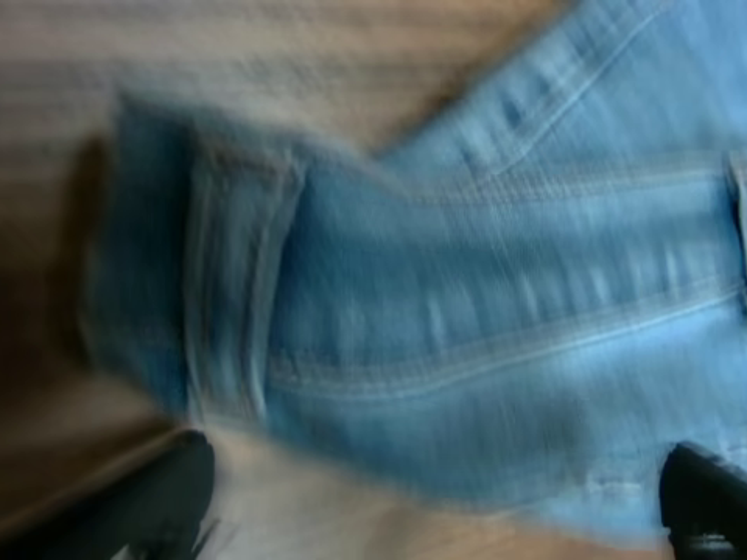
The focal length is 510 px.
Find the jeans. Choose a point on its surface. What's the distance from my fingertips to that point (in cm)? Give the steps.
Where the fingertips would meet: at (437, 460), depth: about 9.5 cm
Jeans: at (612, 274), depth: about 15.9 cm
Ahead = object depth - fingertip depth = 15.9 - 9.5 = 6.4 cm
Right of the fingertips: about 5.4 cm
Down from the fingertips: about -3.6 cm
Distance = sqrt(ahead^2 + right^2 + down^2) = sqrt(6.4^2 + 5.4^2 + (-3.6)^2) = 9.1 cm
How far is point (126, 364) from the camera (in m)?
0.10
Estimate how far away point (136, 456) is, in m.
0.10
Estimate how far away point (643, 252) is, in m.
0.17
